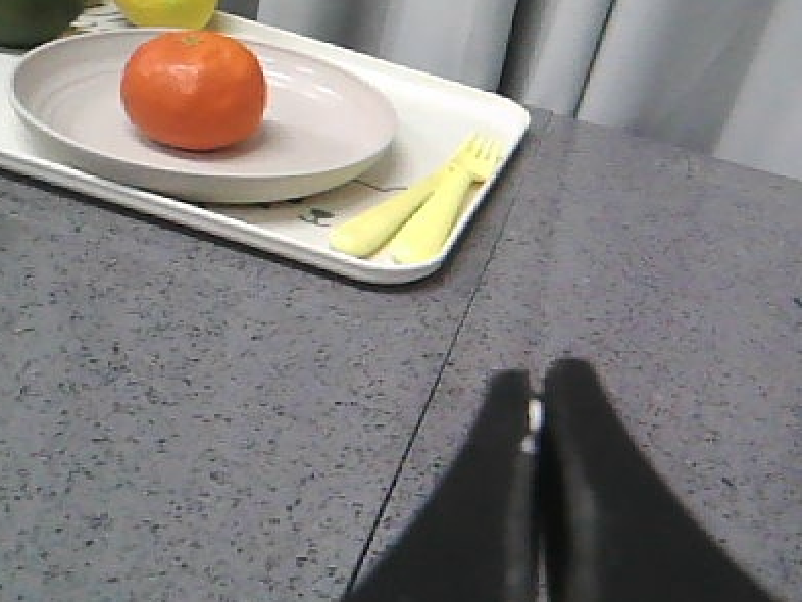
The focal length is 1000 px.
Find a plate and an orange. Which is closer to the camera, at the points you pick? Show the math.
Plate: at (329, 123), depth ≈ 64.0 cm
Orange: at (194, 88), depth ≈ 51.6 cm
Comparison: 51.6 < 64.0
Closer: orange
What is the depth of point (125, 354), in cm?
38.6
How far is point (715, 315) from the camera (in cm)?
51.7
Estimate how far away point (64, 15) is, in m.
0.618
